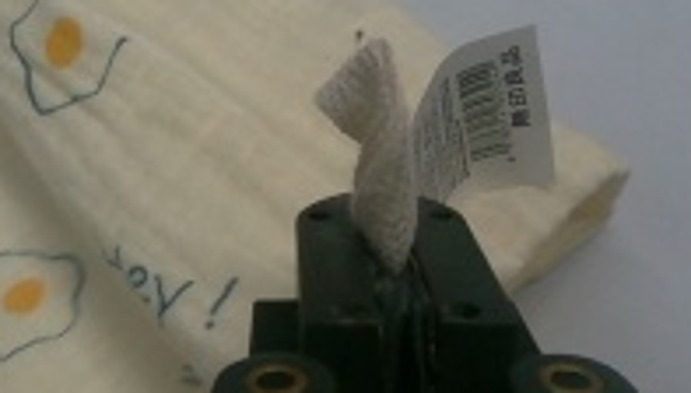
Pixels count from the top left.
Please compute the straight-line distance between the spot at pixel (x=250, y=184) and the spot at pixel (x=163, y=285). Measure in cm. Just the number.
3.0
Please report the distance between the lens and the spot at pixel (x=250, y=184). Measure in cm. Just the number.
16.8
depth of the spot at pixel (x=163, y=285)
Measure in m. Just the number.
0.154
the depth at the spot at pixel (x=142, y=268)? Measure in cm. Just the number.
16.0
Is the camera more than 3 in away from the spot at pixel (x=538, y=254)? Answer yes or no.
Yes
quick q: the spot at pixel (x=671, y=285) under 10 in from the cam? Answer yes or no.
Yes
